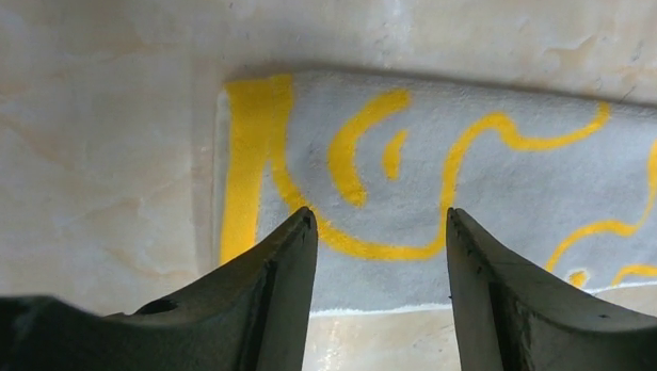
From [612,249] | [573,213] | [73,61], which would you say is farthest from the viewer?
[612,249]

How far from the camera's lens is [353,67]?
0.584 ft

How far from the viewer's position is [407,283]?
23.2 cm

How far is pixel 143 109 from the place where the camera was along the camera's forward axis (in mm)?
166

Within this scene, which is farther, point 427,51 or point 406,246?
point 406,246

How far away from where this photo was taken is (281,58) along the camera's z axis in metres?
0.17

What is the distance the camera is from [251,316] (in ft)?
0.25

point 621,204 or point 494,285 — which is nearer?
point 494,285

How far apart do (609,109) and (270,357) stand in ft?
0.71

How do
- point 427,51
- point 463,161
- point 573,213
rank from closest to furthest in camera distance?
point 427,51 < point 463,161 < point 573,213

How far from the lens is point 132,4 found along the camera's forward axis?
150 mm

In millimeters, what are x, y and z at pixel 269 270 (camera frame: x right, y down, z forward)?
(-12, 17, 96)

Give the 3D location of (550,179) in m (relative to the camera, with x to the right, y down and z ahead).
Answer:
(0.115, -0.003, 0.228)

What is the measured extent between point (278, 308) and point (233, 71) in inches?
3.98

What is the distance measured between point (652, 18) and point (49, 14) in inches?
9.87

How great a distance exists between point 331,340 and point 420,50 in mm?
156

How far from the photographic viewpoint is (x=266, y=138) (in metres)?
0.18

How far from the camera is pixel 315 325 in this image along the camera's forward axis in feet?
0.79

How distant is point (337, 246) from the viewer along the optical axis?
208 millimetres

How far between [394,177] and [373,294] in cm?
6.5

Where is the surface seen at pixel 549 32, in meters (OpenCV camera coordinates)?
(0.099, -0.069, 0.193)

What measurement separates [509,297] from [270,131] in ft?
0.39
